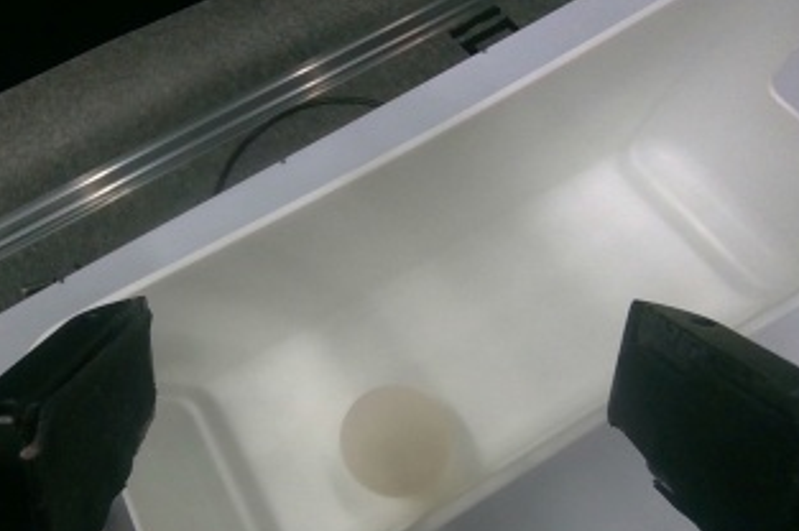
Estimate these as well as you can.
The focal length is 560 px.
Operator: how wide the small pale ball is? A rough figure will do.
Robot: 4 cm
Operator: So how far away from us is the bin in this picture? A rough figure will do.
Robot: 25 cm
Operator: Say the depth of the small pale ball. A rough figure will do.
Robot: 23 cm
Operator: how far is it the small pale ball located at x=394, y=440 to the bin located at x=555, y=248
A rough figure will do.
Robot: 11 cm
